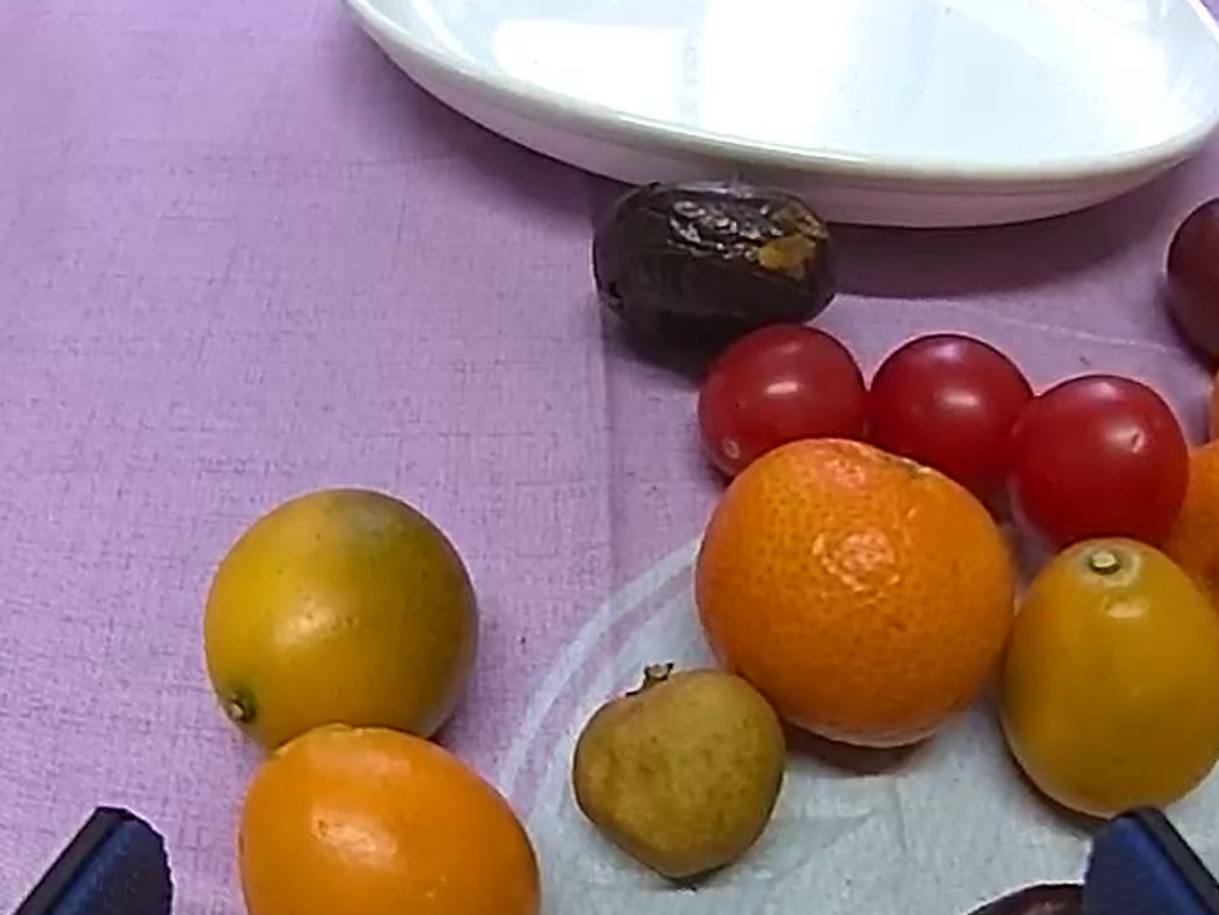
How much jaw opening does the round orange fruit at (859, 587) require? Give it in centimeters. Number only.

4

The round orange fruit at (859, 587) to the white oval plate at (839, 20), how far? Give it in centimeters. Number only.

23

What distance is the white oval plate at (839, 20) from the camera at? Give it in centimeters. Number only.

31

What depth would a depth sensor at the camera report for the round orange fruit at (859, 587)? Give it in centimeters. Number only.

14

